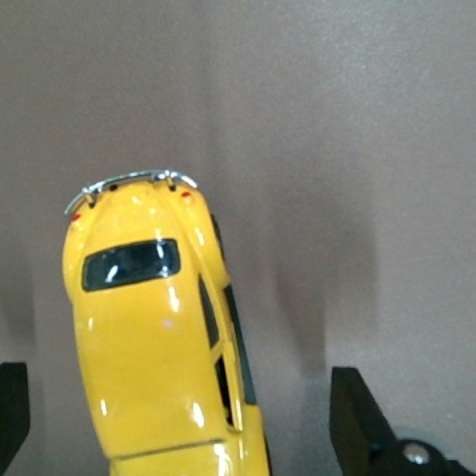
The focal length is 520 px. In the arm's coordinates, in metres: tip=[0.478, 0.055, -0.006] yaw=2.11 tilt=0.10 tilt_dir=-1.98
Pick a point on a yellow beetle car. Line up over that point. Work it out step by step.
Yellow beetle car: at (163, 350)
Spot straight below the gripper: (183, 377)
Offset right in the image ≈ 0.000 m
Offset up in the image ≈ 0.021 m
Image right, in the arm's axes = (cos(yaw), sin(yaw)) = (cos(2.11), sin(2.11)) = (-0.513, 0.858)
Image up, in the arm's axes = (-sin(yaw), cos(yaw)) = (-0.858, -0.513)
Move = offset right × image right + offset up × image up = 0.000 × (-0.513, 0.858) + 0.021 × (-0.858, -0.513) = (-0.018, -0.011) m
Goal = tip + move = (0.478, 0.055) + (-0.018, -0.011) = (0.460, 0.044) m
Length of the move = √((-0.018)² + (-0.011)²) = 0.021 m
Lined up before moving (within 0.02 m)? 0.021 ≥ 0.02, so no
